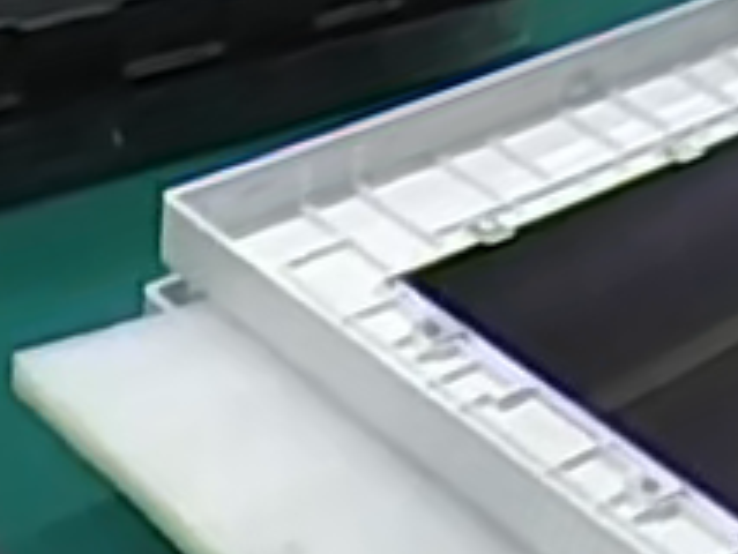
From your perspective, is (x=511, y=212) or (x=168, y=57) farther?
(x=168, y=57)

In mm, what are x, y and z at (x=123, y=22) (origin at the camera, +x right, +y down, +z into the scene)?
(-72, -74, 607)

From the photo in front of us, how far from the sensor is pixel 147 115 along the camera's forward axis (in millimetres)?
629

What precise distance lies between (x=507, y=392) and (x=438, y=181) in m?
0.096

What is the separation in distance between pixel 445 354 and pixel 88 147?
168mm

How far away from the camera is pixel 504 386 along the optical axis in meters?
0.493

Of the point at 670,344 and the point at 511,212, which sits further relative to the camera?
the point at 670,344

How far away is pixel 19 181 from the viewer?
610 mm

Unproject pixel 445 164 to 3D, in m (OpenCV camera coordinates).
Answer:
(0.021, -0.031, 0.579)

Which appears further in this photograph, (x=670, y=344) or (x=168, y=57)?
(x=670, y=344)

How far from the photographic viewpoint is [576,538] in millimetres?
441

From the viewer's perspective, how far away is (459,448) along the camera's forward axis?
0.461m

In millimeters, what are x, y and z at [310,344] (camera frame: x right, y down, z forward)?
(-14, 16, 486)

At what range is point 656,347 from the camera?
1.346m

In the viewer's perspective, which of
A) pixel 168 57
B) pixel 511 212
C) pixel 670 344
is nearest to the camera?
pixel 511 212

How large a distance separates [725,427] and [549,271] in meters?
0.164

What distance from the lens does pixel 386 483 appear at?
45.7cm

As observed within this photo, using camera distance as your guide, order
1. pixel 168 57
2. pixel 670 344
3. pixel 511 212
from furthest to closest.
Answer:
1. pixel 670 344
2. pixel 168 57
3. pixel 511 212

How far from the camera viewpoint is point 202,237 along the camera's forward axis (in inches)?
20.28

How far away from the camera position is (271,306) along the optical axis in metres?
0.496

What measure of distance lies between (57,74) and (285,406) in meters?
0.174

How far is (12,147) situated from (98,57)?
0.120 ft

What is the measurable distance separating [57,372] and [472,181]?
146 millimetres
